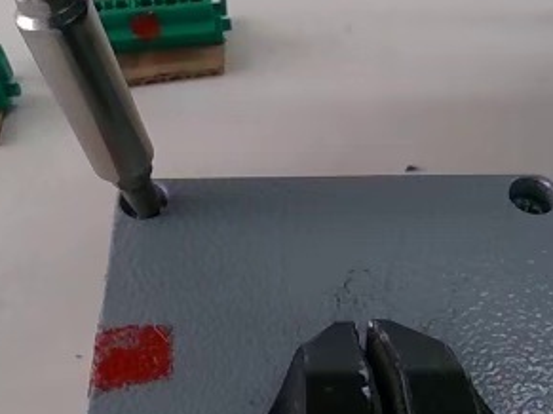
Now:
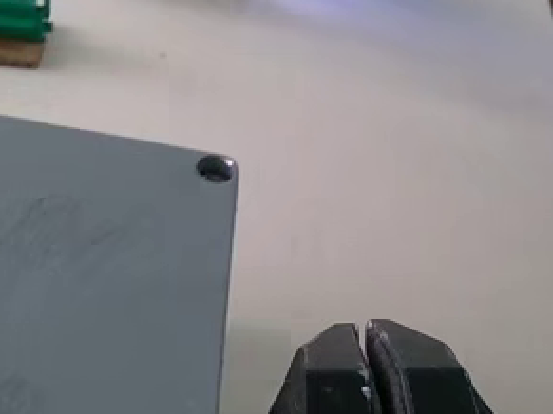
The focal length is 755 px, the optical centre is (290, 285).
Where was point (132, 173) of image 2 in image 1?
[437, 224]
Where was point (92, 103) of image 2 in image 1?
[291, 104]
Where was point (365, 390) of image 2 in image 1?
on the gripper
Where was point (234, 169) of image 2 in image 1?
out of view
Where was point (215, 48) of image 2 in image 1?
[406, 8]
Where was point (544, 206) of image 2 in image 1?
out of view
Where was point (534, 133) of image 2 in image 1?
out of view
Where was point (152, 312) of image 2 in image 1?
out of view
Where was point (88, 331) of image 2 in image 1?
out of view
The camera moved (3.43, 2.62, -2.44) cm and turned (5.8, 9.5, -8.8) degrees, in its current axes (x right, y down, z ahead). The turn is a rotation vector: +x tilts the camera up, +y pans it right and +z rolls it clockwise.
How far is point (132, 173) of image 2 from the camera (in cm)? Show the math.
Same point in image 1: (437, 224)
Lens distortion: small
With the camera's turn undone = (437, 224) rotated by (-5.8, -9.5, 8.8) degrees = (312, 314)
Disparity in x = 312 - 132 = 180 px
Pixels from centre = 312 - 290 = 22 px
Depth = (focal length · move right - pixels from centre · move ahead) / disparity = (755 · 3.43 - 22 · (-2.44)) / 180 = (2589.65 - (-53.68)) / 180 = 2643.33 / 180 = 14.7 cm
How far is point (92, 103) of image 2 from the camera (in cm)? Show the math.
Same point in image 1: (291, 104)
Lens distortion: small
With the camera's turn undone = (291, 104) rotated by (-5.8, -9.5, 8.8) degrees = (188, 174)
Disparity in x = 188 - 92 = 96 px
Pixels from centre = 188 - 290 = -102 px
Depth = (focal length · move right - pixels from centre · move ahead) / disparity = (755 · 3.43 - (-102) · (-2.44)) / 96 = (2589.65 - 248.88) / 96 = 2340.77 / 96 = 24.4 cm
